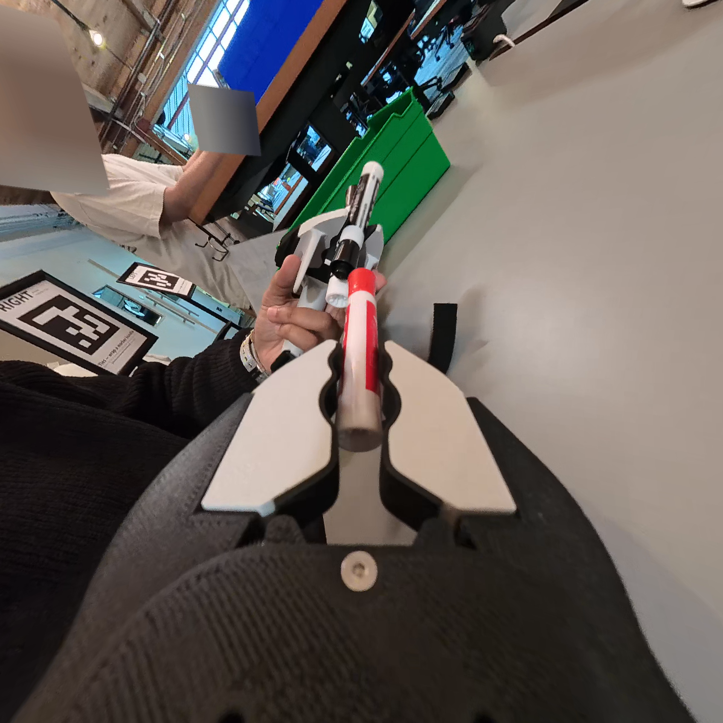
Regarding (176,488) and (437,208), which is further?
(437,208)

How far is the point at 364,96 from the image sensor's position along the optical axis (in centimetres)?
141.8

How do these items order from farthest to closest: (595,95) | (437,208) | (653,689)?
(437,208) → (595,95) → (653,689)

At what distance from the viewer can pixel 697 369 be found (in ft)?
0.400

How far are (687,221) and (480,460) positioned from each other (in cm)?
18.4

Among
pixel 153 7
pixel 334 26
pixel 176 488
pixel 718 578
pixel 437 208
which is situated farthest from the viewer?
pixel 153 7

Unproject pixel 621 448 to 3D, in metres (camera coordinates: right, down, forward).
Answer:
(0.109, 0.037, 0.127)

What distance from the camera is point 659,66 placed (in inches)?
8.79

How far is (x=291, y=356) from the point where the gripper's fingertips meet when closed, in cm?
14.3

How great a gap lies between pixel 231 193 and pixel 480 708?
874mm

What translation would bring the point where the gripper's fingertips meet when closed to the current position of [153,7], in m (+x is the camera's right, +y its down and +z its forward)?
(-2.802, -4.750, 3.933)

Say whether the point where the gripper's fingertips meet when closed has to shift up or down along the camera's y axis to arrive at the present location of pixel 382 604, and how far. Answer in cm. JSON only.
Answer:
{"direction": "down", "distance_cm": 4.4}

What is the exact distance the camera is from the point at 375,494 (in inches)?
8.52

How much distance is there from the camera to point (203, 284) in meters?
1.081

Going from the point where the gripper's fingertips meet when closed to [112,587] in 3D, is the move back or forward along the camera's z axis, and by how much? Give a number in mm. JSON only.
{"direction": "back", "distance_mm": 95}

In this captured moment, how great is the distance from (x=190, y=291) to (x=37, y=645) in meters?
1.645

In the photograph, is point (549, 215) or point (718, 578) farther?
point (549, 215)

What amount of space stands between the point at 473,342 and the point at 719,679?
0.563ft

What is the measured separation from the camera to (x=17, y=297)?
71.0 centimetres

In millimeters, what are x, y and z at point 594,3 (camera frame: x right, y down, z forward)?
(269, -413, 350)

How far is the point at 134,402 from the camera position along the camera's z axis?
35.6 cm

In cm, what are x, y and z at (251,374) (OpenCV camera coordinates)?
(-12.5, 1.4, 34.5)

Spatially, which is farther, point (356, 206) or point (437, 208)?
point (437, 208)

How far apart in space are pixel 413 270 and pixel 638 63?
0.234 m

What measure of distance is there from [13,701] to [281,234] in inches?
29.91

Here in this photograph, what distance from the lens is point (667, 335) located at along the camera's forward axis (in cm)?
13.5

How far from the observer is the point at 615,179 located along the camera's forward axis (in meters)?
0.200
